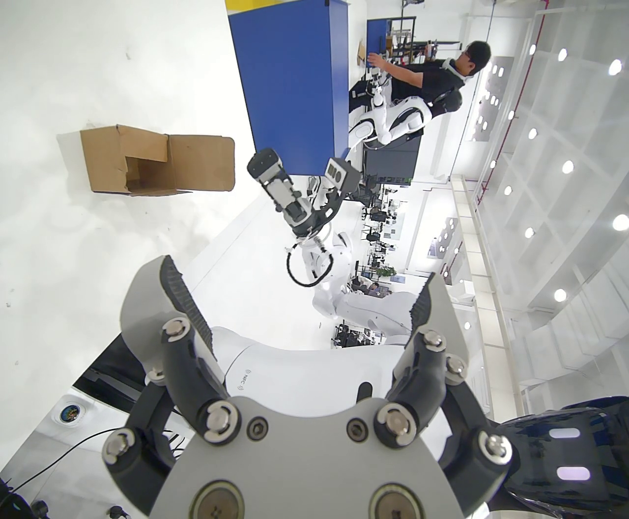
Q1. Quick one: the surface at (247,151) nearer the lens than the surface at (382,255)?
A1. yes

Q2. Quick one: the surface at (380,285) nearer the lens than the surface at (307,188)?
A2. no

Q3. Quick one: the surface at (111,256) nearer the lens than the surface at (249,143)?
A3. yes

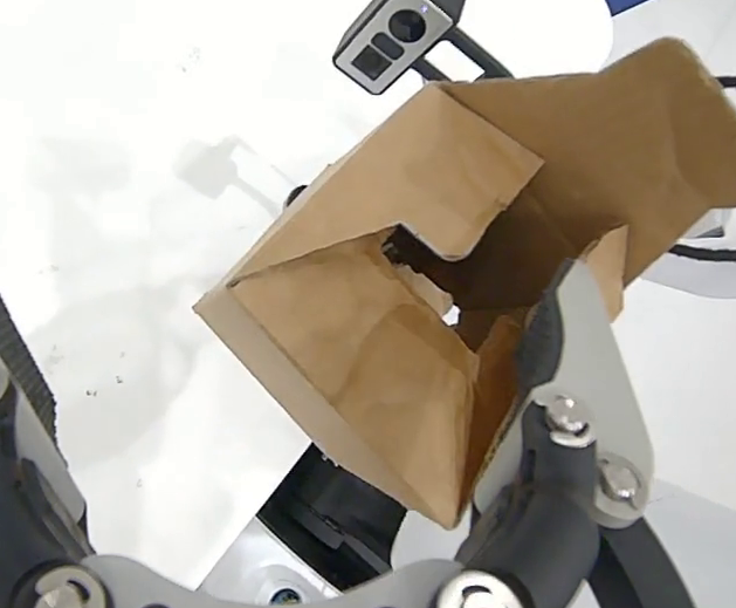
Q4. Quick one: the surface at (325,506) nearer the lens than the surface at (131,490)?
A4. no

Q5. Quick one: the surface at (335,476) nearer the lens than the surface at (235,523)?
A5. no

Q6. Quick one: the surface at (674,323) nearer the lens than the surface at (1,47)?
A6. no

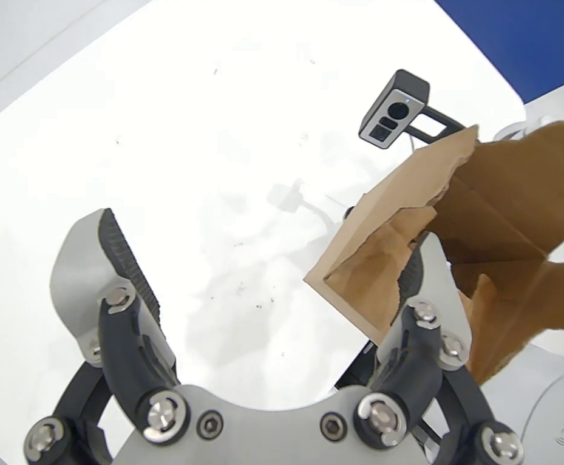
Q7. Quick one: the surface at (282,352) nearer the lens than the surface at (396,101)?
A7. no

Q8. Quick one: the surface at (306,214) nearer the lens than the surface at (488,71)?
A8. yes

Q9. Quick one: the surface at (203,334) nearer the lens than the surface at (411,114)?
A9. no

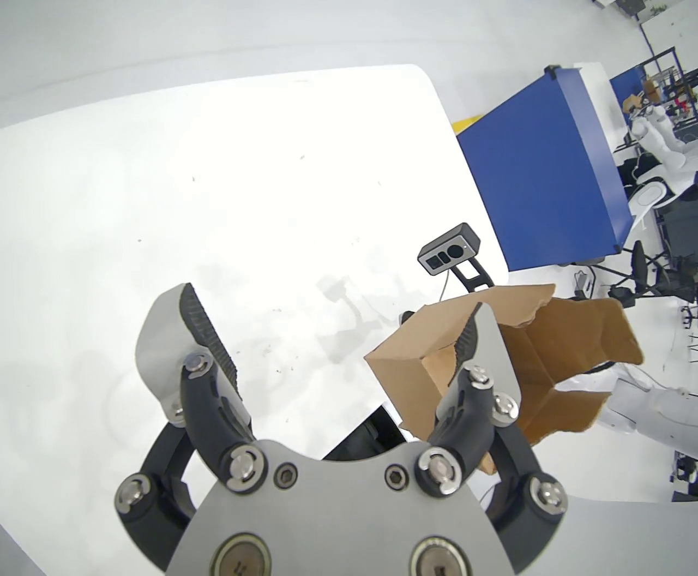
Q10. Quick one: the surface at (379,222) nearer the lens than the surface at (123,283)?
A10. no

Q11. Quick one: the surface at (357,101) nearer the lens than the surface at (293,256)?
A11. no

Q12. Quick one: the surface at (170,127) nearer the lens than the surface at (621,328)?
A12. no

